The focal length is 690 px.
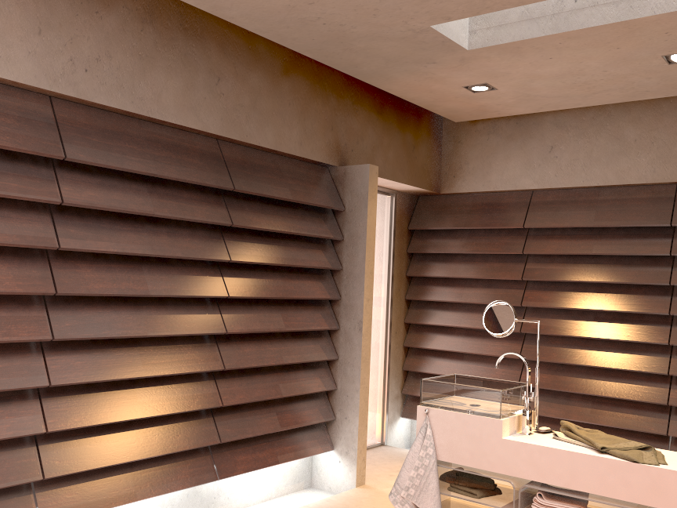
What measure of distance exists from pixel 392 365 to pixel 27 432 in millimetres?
3217

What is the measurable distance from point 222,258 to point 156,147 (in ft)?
2.16

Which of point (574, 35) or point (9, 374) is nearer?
point (9, 374)

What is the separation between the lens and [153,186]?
3.35m

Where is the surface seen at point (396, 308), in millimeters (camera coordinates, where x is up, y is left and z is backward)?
(-434, -465, -5558)

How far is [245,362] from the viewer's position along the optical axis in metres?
3.77

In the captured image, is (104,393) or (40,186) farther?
(104,393)

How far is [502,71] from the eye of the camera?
400 centimetres

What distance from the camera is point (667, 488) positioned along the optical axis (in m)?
2.62

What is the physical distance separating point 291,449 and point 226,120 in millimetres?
1936

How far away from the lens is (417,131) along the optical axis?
5.30 metres

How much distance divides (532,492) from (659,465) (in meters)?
0.59

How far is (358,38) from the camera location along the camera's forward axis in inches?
140

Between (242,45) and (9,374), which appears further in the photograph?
(242,45)

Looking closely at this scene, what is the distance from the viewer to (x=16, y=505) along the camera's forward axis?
2796mm

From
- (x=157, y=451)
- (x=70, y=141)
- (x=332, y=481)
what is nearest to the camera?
(x=70, y=141)

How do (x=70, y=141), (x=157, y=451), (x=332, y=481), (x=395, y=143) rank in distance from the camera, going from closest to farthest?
(x=70, y=141) < (x=157, y=451) < (x=332, y=481) < (x=395, y=143)

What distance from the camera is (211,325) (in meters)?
3.58

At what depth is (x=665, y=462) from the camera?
8.90ft

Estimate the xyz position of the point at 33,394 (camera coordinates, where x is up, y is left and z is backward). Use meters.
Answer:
(-0.59, 1.27, -2.88)

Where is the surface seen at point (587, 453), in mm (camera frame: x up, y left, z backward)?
(-798, -995, -2812)

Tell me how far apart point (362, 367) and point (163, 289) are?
1.50m

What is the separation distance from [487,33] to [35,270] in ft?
8.12
